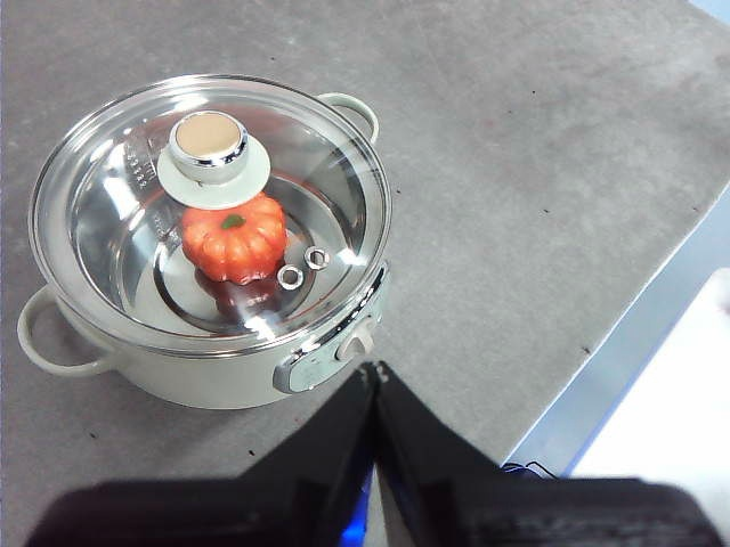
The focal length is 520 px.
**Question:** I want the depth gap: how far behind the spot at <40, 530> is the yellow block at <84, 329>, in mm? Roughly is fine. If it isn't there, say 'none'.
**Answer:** none

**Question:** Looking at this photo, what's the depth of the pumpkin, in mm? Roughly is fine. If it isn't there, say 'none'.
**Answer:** ~380mm

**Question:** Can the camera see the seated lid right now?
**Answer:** yes

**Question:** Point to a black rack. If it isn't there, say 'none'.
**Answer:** none

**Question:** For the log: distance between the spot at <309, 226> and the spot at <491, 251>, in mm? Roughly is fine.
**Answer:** ~196mm

